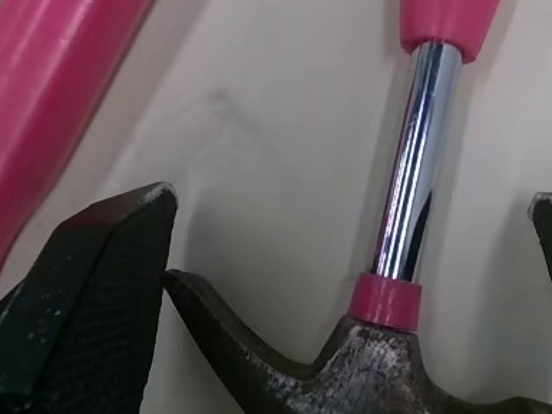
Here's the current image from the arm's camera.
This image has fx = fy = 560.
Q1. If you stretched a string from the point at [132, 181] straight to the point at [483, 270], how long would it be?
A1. I'd say 6.9 cm.

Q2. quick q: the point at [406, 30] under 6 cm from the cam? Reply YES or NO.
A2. NO.

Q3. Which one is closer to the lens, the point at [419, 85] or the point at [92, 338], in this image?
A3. Pretty sure it's the point at [92, 338].

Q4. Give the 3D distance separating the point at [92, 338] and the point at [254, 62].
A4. Close to 6.5 cm.

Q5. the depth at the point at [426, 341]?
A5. Depth: 10.1 cm.

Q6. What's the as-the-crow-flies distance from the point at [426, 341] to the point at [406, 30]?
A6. Just about 5.9 cm.

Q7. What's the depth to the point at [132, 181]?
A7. The depth is 11.0 cm.

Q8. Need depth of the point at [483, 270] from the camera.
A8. Estimated at 10.2 cm.

